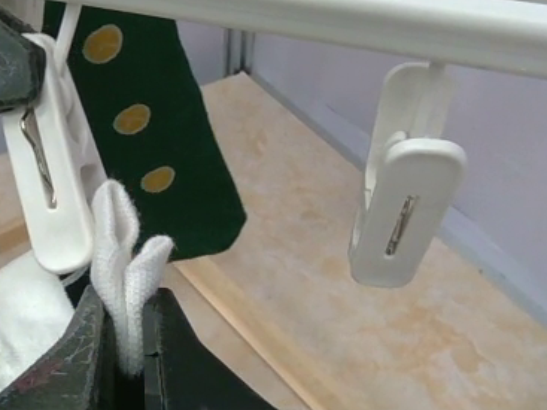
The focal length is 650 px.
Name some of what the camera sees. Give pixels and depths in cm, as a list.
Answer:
- white clip (46, 170): 13.9 cm
- free clip (404, 200): 14.8 cm
- black striped sock (128, 275): 12.9 cm

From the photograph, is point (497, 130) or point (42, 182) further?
point (497, 130)

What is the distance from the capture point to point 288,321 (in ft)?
1.917

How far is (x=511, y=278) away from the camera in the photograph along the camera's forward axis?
64.6 centimetres

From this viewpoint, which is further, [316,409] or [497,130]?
[497,130]

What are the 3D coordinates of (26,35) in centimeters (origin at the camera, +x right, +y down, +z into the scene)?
(-5.8, -4.0, 14.3)

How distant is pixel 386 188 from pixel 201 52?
75.3cm

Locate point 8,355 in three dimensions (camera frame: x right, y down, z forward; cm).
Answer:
(-6.3, 3.6, 14.5)

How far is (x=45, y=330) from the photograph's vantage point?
0.482ft

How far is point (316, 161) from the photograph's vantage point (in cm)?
74.6

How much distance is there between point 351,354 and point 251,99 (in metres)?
0.381

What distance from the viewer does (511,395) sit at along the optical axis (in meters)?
0.554

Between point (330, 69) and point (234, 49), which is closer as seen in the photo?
point (330, 69)

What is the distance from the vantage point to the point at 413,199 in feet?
0.483

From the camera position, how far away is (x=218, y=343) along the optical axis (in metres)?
0.559

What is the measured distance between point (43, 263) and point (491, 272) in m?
0.573

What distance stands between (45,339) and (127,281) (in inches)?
1.34

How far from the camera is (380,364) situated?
56.1 centimetres
